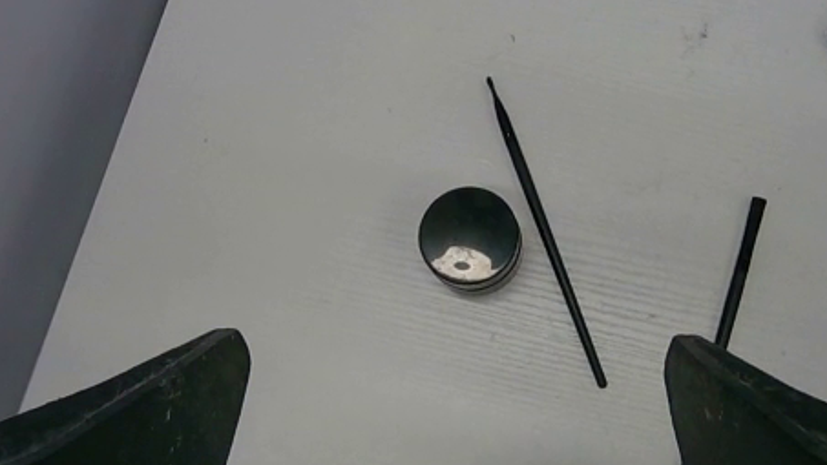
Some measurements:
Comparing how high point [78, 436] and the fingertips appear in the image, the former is lower.
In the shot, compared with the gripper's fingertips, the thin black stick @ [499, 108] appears higher.
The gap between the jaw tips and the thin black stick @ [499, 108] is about 229 millimeters.
